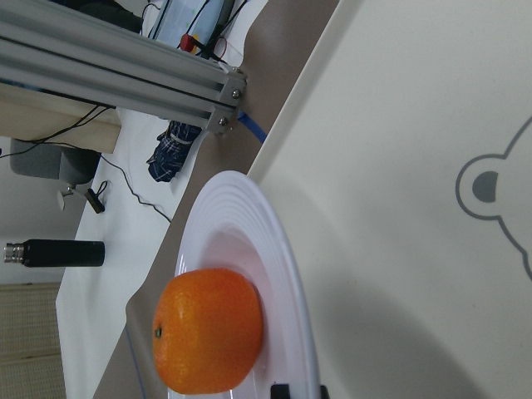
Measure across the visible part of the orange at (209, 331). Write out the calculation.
True size: about 5.8 cm
Endpoints: (153, 331), (262, 331)
Apparent size = 262 - 153 = 109 px
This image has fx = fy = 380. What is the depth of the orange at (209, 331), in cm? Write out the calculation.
Depth = focal length * true size / apparent size = 380 * 5.8 / 109 = 20.2 cm
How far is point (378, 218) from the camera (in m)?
0.261
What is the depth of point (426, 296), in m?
0.229
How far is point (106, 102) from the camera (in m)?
0.344
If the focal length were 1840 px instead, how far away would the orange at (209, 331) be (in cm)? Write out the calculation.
Depth = focal length * true size / apparent size = 1840 * 5.8 / 109 = 97.9 cm
